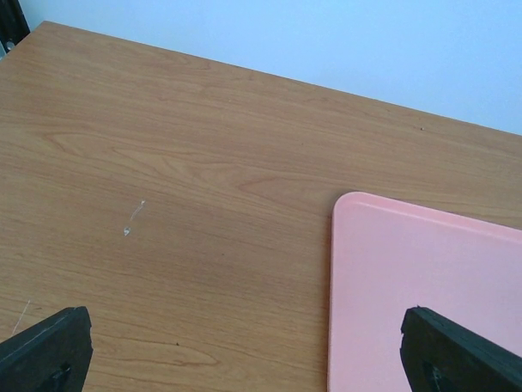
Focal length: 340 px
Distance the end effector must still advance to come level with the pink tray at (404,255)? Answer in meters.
approx. 0.202 meters

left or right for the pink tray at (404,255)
right

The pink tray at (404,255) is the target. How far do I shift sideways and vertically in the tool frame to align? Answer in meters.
right: 0.153 meters; down: 0.105 meters

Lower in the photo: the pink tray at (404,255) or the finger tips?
the finger tips

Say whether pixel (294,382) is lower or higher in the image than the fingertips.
lower

